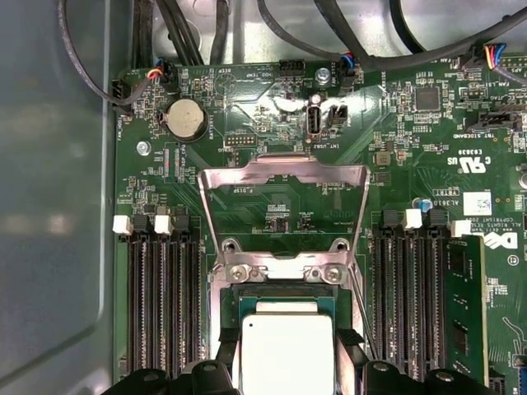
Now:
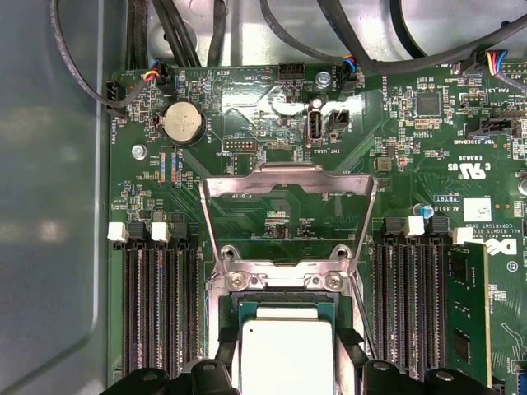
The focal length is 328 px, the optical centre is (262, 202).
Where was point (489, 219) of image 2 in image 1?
[489, 213]
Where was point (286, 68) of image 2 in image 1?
[286, 65]
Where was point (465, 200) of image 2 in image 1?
[465, 194]
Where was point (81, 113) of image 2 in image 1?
[88, 111]
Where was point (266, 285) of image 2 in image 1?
[266, 277]
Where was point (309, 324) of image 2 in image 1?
[309, 318]
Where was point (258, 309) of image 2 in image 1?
[258, 304]
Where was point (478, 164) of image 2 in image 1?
[477, 158]
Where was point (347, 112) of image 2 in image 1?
[345, 107]
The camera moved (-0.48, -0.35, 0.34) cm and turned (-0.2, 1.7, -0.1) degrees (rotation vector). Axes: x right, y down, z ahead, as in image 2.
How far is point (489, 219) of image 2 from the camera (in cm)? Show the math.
In image 1: (489, 213)
Lens distortion: small
Without the rotation = (489, 213) rotated by (0.2, -1.7, 0.1) degrees = (475, 212)
Shift in x = 475 - 489 = -14 px
Pixels from centre = 475 - 262 = 213 px
Depth = (focal length × move right - pixels from centre × move ahead) / shift = (328 × (-0.48) - 213 × 0.34) / (-14) = (-157.44 - 72.42) / (-14) = -229.86 / (-14) = 16.4 cm
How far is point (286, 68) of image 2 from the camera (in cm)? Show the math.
In image 1: (286, 65)
Lens distortion: small
Without the rotation = (286, 65) rotated by (0.2, -1.7, 0.1) degrees = (277, 64)
Shift in x = 277 - 286 = -9 px, too small to triangulate
Depth ≈ 16.3 cm
